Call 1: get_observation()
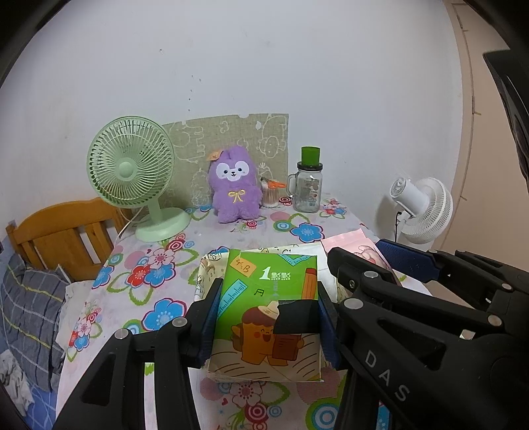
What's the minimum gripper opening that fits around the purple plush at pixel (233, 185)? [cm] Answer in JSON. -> {"estimate_cm": 13.3}
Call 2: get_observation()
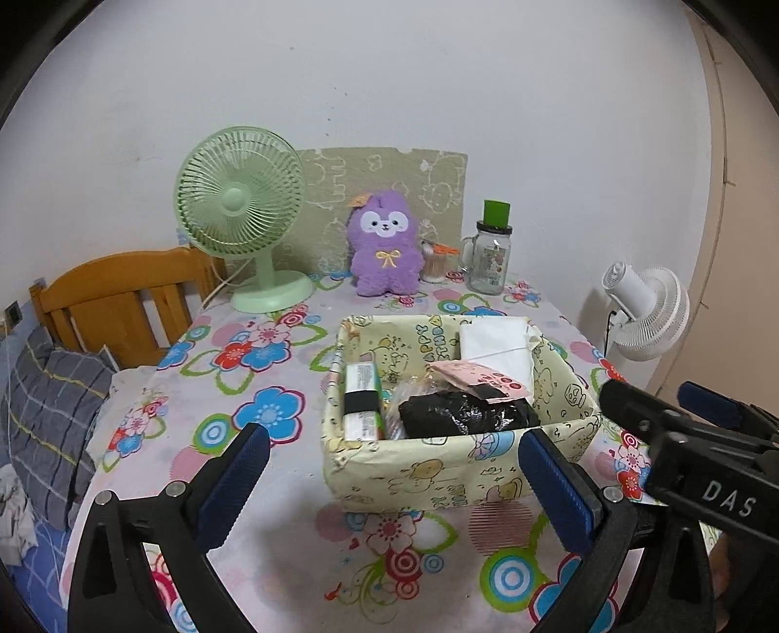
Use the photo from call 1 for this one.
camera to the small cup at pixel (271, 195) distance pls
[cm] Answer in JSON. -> {"estimate_cm": 61.5}
